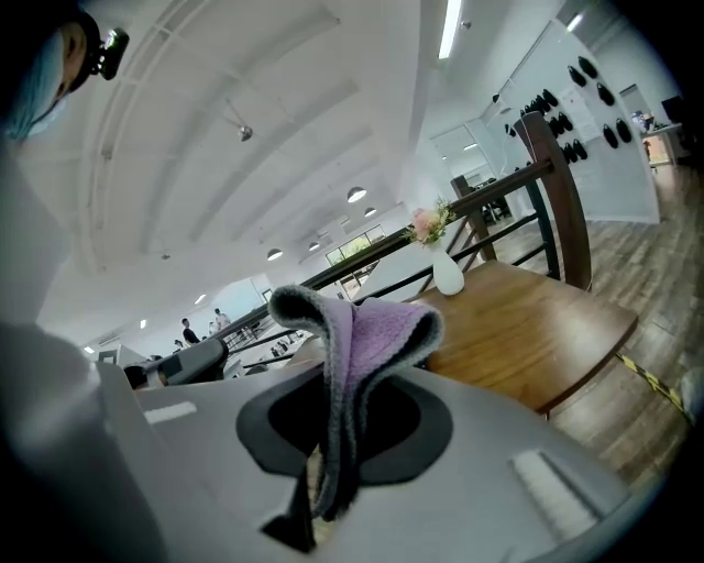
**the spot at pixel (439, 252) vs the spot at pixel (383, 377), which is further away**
Comparing how far the spot at pixel (439, 252) and the spot at pixel (383, 377) are from the camera, the farther is the spot at pixel (439, 252).

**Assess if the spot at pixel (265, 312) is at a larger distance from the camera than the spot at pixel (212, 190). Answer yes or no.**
No.

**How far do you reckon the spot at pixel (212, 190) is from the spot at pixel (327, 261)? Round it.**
The Euclidean distance from the spot at pixel (212, 190) to the spot at pixel (327, 261) measures 434cm.

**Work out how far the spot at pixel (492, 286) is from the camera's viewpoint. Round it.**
Seen from the camera, the spot at pixel (492, 286) lies at a depth of 50cm.

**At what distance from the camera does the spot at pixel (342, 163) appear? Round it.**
The spot at pixel (342, 163) has a depth from the camera of 403cm.

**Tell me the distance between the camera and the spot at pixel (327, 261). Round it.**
Along the camera's viewing axis, the spot at pixel (327, 261) is 638cm out.

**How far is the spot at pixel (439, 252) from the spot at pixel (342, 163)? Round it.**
The spot at pixel (439, 252) and the spot at pixel (342, 163) are 464cm apart.

